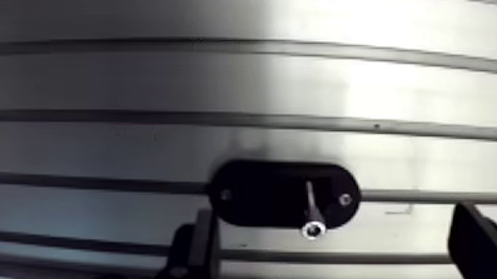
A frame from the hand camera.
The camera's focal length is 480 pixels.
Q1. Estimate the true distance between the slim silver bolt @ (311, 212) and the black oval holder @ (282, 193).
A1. roughly 3.3 cm

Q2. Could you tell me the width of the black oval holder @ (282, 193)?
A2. roughly 4.6 cm

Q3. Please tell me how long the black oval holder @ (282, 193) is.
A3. roughly 10.5 cm

